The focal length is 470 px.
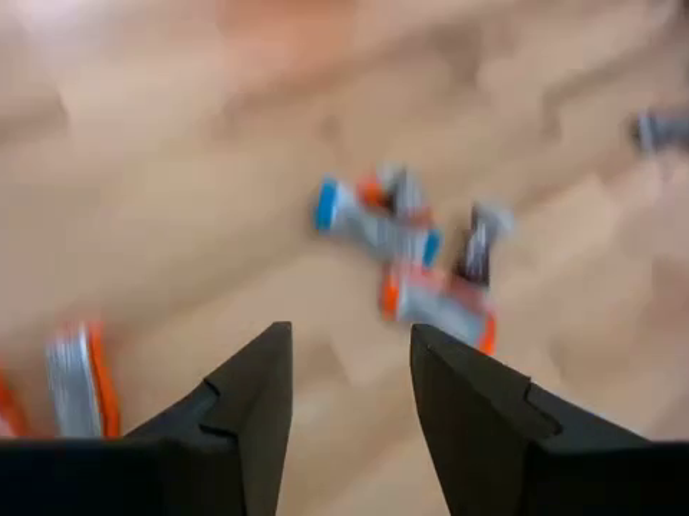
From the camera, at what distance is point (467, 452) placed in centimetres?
7.8

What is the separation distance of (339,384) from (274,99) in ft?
0.68

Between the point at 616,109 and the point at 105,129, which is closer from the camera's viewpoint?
the point at 105,129

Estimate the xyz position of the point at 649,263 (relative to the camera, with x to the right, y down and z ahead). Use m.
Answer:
(0.252, 0.004, 0.401)

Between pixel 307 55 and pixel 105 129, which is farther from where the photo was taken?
pixel 307 55

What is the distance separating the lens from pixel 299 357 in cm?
28.6

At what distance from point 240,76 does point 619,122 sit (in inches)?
13.67

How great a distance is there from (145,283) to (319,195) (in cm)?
13.0

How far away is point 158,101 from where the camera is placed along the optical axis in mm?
312

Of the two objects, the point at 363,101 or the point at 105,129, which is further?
the point at 363,101

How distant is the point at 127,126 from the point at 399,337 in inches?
9.02

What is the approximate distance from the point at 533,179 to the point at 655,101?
0.19 meters

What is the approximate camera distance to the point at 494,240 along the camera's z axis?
0.34 meters

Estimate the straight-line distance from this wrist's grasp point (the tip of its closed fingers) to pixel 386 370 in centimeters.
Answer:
20.1

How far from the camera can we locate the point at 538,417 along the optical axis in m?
0.07

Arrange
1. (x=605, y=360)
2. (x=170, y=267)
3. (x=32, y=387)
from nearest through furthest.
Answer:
(x=32, y=387) → (x=170, y=267) → (x=605, y=360)

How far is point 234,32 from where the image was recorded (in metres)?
0.35

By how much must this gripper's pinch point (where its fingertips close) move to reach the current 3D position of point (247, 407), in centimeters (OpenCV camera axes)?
(-1.6, 0.1, -4.5)

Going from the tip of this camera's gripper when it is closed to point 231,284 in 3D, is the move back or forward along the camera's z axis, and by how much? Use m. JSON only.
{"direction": "forward", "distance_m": 0.178}

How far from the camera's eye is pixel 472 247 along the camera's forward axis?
0.33 metres

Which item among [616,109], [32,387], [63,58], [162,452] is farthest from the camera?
[616,109]

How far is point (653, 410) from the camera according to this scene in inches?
13.98

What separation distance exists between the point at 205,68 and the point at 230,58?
2.1 cm

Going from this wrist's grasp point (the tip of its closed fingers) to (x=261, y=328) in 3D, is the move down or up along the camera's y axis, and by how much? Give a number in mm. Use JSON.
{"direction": "down", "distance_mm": 24}

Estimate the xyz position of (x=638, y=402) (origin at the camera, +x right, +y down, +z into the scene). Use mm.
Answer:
(215, 106, 354)

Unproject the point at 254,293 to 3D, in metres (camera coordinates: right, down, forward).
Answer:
(-0.057, 0.022, 0.291)

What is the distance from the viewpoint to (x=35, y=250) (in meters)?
0.26
